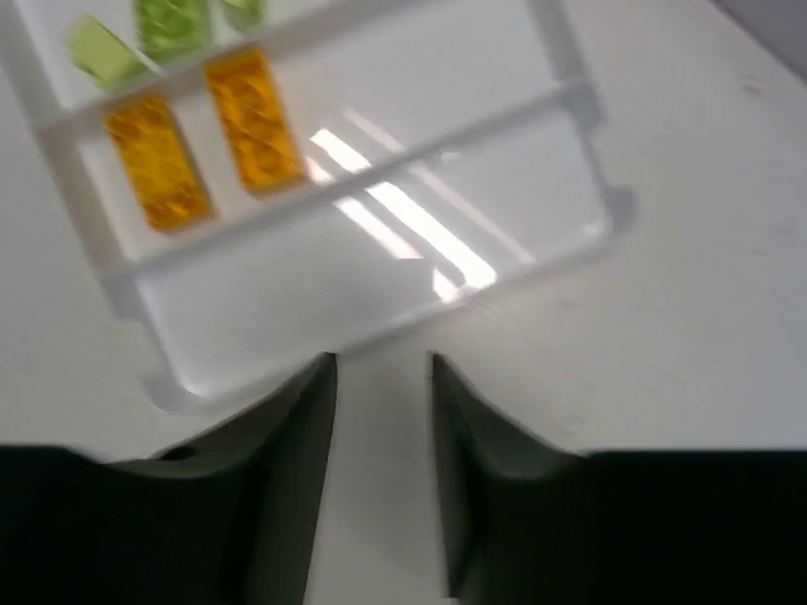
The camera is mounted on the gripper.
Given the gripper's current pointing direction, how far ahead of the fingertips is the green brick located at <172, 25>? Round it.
Approximately 19 centimetres

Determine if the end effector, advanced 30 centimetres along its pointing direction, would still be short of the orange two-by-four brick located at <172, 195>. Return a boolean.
False

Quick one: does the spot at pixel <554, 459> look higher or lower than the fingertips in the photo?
Lower

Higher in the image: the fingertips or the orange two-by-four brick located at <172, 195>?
The orange two-by-four brick located at <172, 195>

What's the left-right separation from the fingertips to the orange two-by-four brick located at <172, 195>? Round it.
12 centimetres to the left

